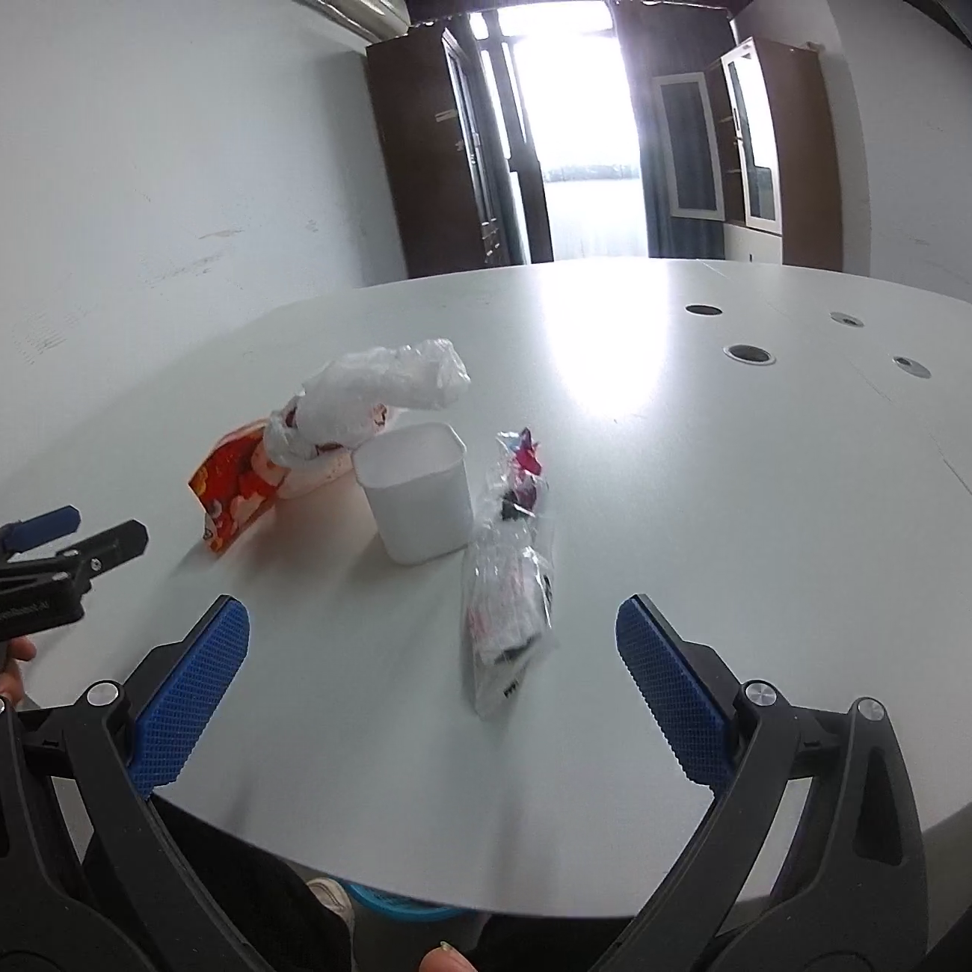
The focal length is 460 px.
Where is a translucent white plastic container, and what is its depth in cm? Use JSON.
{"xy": [412, 474], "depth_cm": 23.9}
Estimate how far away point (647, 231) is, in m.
2.65
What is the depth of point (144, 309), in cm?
84.3
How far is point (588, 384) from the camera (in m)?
0.42
